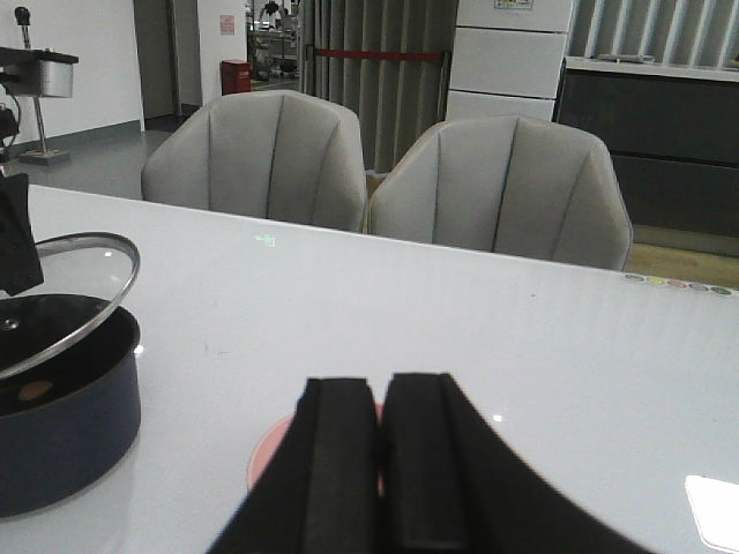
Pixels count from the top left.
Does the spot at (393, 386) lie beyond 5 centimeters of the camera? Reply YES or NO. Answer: YES
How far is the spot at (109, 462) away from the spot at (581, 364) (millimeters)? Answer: 458 millimeters
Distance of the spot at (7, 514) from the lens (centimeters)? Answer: 37.5 centimeters
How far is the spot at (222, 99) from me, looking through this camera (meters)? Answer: 1.248 meters
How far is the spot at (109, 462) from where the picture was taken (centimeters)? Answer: 42.2 centimeters
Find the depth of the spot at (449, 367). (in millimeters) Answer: 582 millimeters
